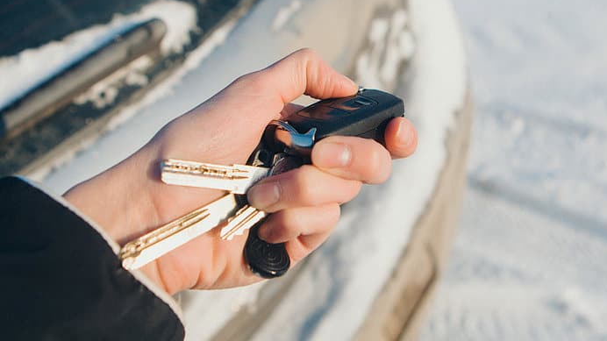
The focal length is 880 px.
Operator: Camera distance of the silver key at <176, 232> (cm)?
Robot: 37.3 centimetres
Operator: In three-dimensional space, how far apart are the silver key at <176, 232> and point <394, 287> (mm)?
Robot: 197 millimetres
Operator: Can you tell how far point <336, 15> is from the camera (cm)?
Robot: 55.8 centimetres
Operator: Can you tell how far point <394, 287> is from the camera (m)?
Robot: 0.539 metres
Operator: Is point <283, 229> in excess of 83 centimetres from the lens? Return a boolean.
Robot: False
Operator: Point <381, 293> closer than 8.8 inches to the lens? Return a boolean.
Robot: False
